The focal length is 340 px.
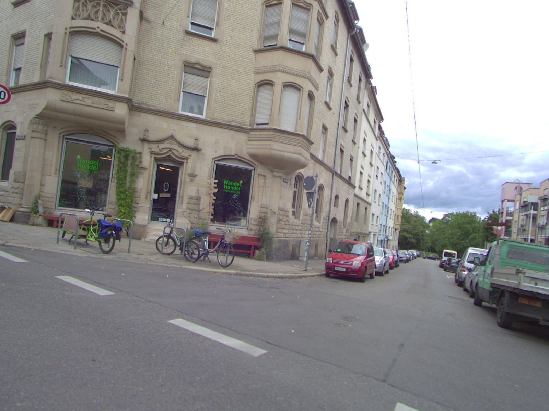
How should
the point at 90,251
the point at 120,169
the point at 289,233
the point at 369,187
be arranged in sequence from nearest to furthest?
the point at 90,251 → the point at 120,169 → the point at 289,233 → the point at 369,187

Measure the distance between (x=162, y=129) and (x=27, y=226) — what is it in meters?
5.82

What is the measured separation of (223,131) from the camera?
14.7 meters

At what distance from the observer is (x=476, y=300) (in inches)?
434

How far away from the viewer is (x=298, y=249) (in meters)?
17.8

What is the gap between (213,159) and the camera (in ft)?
47.8

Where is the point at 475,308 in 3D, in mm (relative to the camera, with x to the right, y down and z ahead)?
(6091, 3026, 10145)

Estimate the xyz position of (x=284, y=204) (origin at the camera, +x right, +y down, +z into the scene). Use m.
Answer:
(0.49, -0.05, 15.87)

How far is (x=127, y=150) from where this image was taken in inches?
529

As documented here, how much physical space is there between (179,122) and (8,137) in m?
6.71

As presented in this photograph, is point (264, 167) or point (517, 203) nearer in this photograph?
point (264, 167)

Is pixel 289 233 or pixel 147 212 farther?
pixel 289 233

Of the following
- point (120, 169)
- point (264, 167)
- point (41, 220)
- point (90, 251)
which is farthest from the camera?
point (264, 167)

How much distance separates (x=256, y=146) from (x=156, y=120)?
417 cm

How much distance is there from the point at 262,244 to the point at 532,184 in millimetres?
48486

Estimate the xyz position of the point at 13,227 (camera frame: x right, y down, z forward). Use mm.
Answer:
(-8457, 684, 11049)

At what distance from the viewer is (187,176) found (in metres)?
14.2

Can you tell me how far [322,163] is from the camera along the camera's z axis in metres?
20.4

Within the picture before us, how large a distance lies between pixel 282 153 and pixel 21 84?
33.4ft

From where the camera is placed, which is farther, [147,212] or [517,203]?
[517,203]

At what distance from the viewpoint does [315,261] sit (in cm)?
1941

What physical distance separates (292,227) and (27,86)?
12.0 metres

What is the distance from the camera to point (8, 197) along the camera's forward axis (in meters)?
12.8
